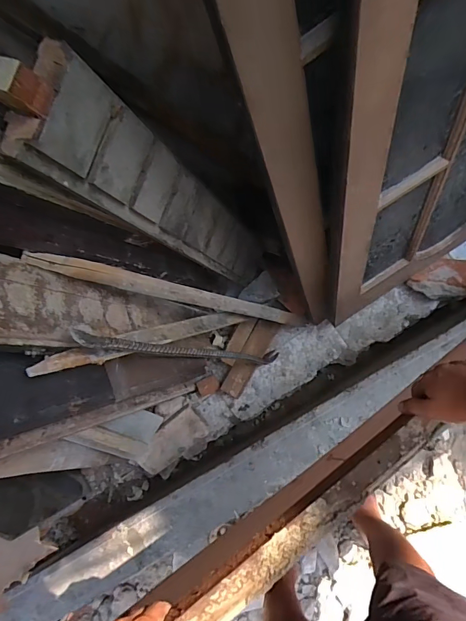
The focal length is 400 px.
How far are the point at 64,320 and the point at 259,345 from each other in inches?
27.30

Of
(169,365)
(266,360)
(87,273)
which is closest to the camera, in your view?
(87,273)

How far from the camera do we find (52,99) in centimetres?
42.3

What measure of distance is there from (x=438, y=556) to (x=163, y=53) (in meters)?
1.368

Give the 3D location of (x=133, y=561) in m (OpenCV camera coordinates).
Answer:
(-0.260, 0.656, 1.046)

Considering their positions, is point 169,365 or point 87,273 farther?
point 169,365

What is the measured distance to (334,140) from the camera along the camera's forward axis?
0.563 meters

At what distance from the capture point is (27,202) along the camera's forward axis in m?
0.520

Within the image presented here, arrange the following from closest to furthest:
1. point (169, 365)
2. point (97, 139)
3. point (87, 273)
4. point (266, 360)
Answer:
point (97, 139), point (87, 273), point (169, 365), point (266, 360)

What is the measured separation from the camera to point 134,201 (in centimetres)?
60.6

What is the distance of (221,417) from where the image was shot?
4.079 ft

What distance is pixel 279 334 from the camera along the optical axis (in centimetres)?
124.3

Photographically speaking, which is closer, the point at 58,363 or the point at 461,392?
the point at 461,392

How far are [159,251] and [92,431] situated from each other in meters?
0.438

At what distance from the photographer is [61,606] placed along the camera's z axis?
106.2 centimetres

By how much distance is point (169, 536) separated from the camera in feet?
3.397

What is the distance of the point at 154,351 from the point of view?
0.740 m

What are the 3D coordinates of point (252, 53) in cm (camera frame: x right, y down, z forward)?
(1.9, -26.0, 40.5)

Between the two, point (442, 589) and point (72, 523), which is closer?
point (442, 589)

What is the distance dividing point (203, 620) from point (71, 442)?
0.621 meters

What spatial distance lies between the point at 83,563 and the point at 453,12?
4.357 feet

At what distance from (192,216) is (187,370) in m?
0.494

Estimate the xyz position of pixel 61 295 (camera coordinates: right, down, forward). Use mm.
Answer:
(-276, -25, 646)
